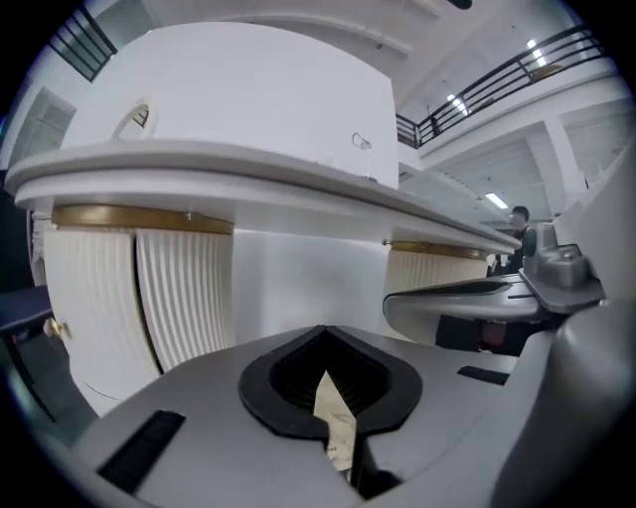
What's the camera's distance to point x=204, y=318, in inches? 7 in
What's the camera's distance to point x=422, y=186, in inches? 122 in
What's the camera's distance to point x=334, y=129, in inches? 25 in
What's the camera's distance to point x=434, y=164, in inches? 80 in
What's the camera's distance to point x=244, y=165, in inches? 3 in
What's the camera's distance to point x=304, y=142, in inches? 24 in
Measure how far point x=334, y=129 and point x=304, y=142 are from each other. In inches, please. 7 in
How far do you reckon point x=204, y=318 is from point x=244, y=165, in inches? 9 in
